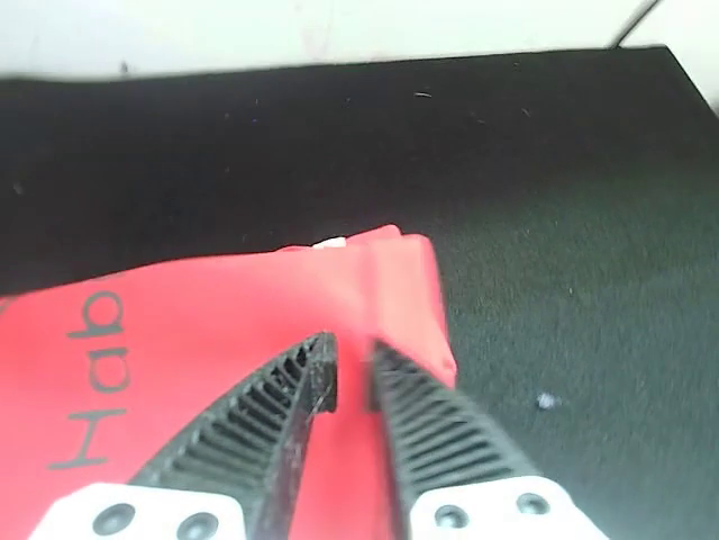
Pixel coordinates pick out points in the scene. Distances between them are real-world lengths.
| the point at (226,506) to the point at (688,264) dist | 262 millimetres |
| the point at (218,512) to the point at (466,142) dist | 231 millimetres |
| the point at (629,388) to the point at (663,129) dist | 161 millimetres |
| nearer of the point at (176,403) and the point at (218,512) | the point at (218,512) |
